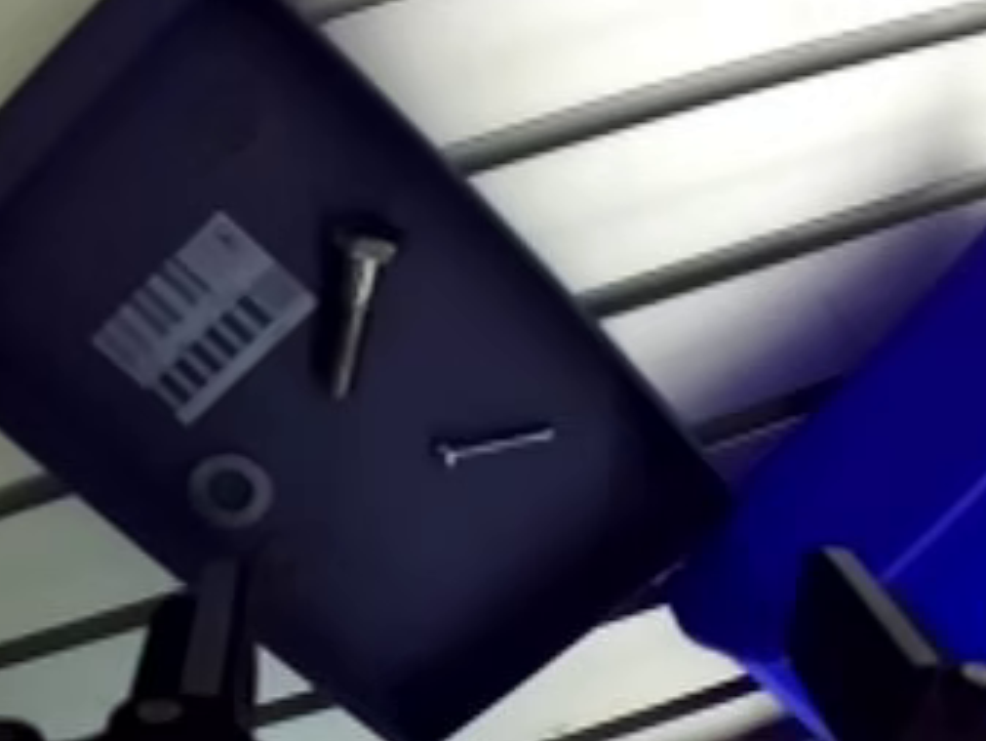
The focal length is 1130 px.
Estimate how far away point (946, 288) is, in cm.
29.2
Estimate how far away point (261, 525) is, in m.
0.319
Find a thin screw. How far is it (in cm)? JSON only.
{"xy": [495, 446], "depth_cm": 30.6}
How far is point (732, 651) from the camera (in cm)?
27.9
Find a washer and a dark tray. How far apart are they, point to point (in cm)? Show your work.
Washer: pixel (235, 490), depth ~ 31.3 cm
Dark tray: pixel (416, 616), depth ~ 33.4 cm
Difference in the image plane ~ 6.5 cm
Depth difference = 33.4 - 31.3 = 2.1 cm
Total distance = sqrt(difference in the image plane**2 + depth difference**2) = sqrt(6.5**2 + 2.1**2) = 6.8 cm
